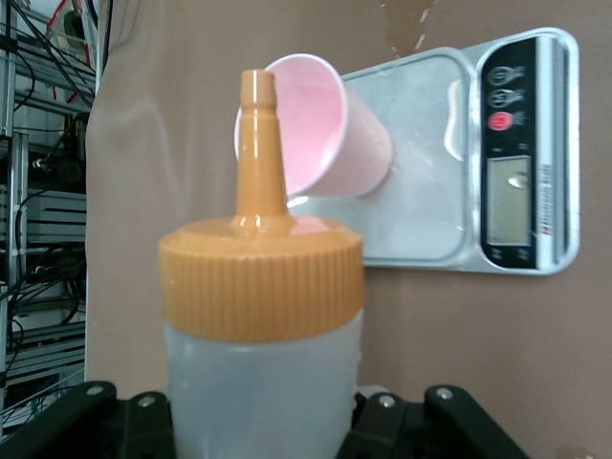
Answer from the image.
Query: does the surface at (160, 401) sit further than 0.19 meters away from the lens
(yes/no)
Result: no
